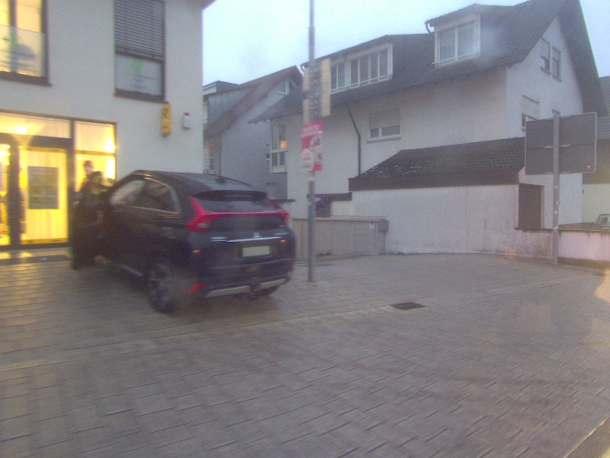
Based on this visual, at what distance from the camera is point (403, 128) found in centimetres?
1933

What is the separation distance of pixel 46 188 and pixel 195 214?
6268mm

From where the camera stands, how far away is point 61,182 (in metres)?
9.80

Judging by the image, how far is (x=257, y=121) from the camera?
103 feet

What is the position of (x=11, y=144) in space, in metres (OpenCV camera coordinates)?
(-6.03, -1.68, 9.24)

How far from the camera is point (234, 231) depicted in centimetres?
542

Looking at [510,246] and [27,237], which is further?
[510,246]

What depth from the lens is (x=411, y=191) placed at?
1533cm

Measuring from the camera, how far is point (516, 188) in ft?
42.1

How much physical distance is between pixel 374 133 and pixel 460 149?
17.1 feet

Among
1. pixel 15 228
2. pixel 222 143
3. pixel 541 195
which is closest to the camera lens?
pixel 15 228

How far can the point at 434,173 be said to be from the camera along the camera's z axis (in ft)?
48.0

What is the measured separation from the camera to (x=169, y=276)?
17.7 feet

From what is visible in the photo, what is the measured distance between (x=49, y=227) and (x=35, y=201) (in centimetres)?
59

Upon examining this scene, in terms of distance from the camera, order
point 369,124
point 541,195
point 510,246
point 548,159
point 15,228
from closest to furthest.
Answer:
point 15,228
point 548,159
point 510,246
point 541,195
point 369,124

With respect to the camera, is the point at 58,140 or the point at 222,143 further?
the point at 222,143

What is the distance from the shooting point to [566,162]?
453 inches

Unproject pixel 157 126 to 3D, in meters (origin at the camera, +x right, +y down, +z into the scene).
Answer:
(-3.62, -2.44, 10.88)

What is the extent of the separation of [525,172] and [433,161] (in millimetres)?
3403

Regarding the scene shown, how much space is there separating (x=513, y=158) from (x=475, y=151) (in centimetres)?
207

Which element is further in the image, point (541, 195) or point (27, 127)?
point (541, 195)

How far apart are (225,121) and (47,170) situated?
65.5 feet

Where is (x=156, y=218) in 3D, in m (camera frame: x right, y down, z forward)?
(-1.88, -0.13, 5.66)
